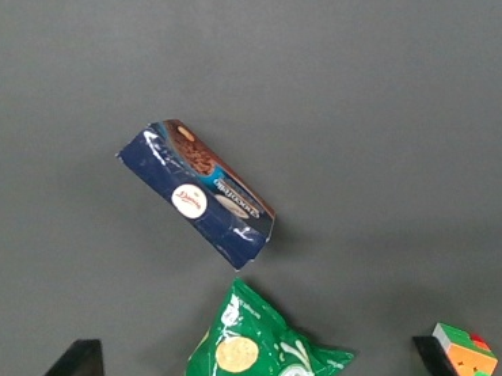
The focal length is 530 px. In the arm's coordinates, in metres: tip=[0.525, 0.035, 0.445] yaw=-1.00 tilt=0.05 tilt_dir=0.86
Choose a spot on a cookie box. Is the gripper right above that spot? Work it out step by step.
Cookie box: pixel (194, 193)
Where the gripper would land: (283, 178)
Offset right in the image ≈ -0.080 m
Offset up in the image ≈ -0.004 m
Image right, in the arm's axes = (cos(yaw), sin(yaw)) = (cos(-1.00), sin(-1.00)) = (0.540, -0.841)
Image up, in the arm's axes = (-sin(yaw), cos(yaw)) = (0.841, 0.540)
Move = offset right × image right + offset up × image up = -0.080 × (0.540, -0.841) + (-0.004) × (0.841, 0.540) = (-0.047, 0.065) m
Goal = tip + move = (0.525, 0.035) + (-0.047, 0.065) = (0.478, 0.100) m
Length of the move = √((-0.047)² + 0.065²) = 0.080 m
Lined up (within 0.02 m)? 0.080 ≥ 0.02, so no
